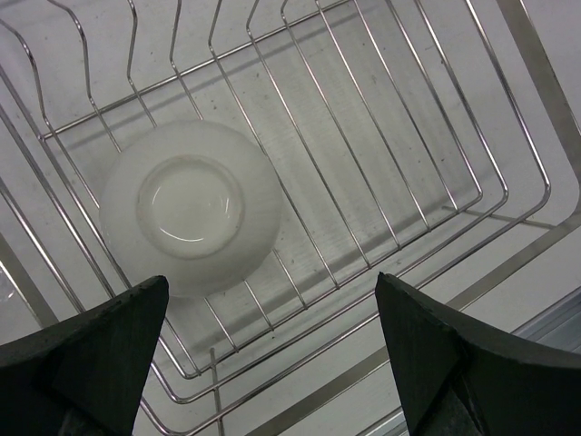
[INFO] remaining stroke from fingertips to the white bowl at pixel 192,199: 5.3 cm
[INFO] the white bowl at pixel 192,199 left-right relation to gripper: Left
